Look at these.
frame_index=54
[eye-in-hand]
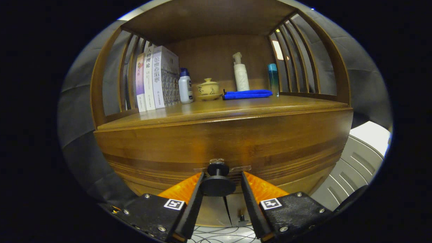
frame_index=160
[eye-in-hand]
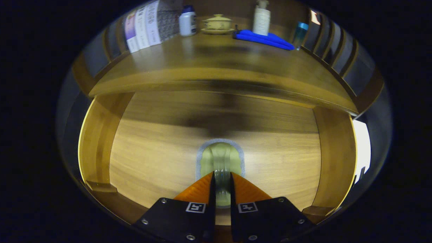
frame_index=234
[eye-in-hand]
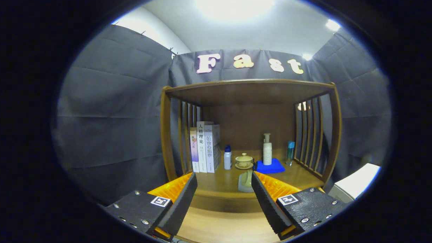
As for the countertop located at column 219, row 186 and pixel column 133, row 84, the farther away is pixel column 133, row 84.
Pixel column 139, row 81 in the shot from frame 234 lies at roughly 845mm from the camera.
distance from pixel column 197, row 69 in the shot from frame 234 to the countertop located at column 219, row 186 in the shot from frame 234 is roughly 1396mm
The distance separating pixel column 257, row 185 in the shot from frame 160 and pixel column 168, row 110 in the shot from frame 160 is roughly 224mm.
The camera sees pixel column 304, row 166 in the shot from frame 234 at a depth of 366mm.
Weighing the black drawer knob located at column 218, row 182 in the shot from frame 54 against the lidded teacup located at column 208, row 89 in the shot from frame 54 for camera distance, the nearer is the black drawer knob.
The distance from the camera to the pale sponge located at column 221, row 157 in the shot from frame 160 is 152mm.
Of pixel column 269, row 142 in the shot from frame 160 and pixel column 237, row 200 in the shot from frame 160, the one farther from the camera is pixel column 269, row 142 in the shot from frame 160.
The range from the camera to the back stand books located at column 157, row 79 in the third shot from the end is 301mm.
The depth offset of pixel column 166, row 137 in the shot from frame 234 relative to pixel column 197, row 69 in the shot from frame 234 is -961mm.
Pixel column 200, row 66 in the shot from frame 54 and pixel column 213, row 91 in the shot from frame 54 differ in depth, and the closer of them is pixel column 213, row 91 in the shot from frame 54.
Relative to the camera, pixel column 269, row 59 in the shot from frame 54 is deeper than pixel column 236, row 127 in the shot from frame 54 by 338mm.
